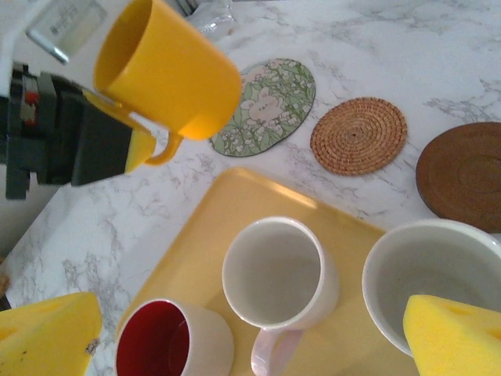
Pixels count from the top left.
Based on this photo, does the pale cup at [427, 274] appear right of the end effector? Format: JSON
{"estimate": true}
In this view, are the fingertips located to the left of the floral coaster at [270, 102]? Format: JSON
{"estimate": true}
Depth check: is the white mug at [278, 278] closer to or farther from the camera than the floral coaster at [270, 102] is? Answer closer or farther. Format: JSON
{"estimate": "closer"}
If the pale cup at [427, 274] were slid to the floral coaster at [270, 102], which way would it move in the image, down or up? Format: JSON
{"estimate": "up"}
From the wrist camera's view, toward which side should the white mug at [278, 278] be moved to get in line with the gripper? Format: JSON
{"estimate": "left"}
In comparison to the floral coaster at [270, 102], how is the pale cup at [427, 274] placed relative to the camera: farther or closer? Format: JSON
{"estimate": "closer"}
